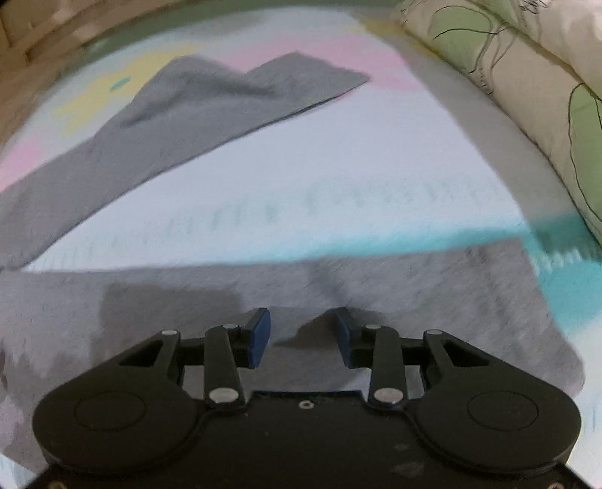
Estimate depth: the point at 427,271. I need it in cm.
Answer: 16.5
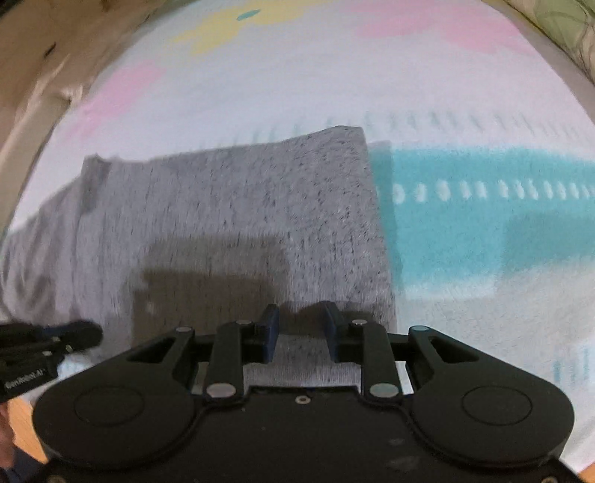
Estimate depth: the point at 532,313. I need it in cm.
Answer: 14.6
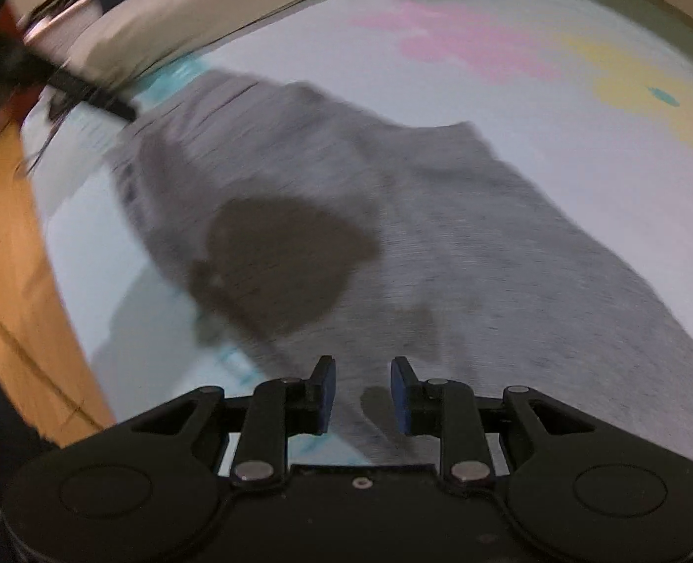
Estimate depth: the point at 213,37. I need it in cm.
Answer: 44.3
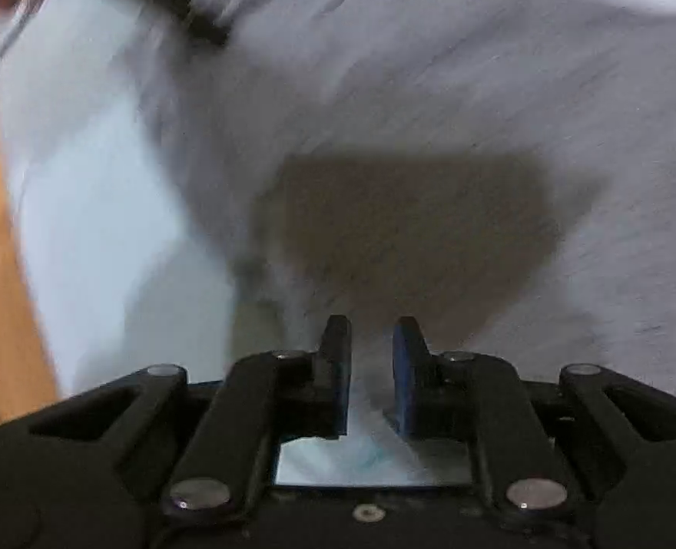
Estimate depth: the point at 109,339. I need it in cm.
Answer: 25.1
